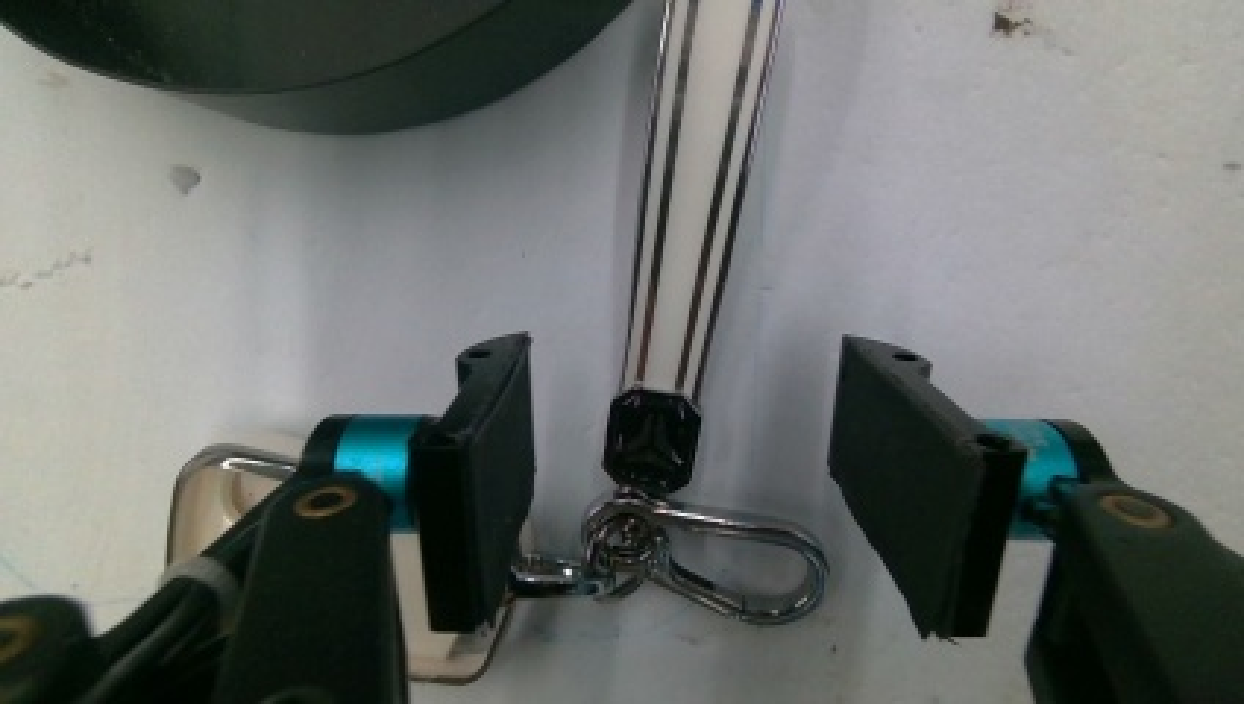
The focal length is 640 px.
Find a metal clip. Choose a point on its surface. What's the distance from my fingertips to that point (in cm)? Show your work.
Where the fingertips would meet: at (680, 387), depth ≈ 11.2 cm
Metal clip: at (632, 520), depth ≈ 11.4 cm
Forward = object depth - fingertip depth = 11.4 - 11.2 = 0.2 cm
Right of the fingertips ≈ -0.8 cm
Down from the fingertips ≈ 2.4 cm
Distance = √(forward² + right² + down²) = √(0.2² + (-0.8)² + 2.4²) = 2.5 cm
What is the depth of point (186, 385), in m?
0.13
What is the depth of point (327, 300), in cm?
12.5
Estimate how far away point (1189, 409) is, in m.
0.11
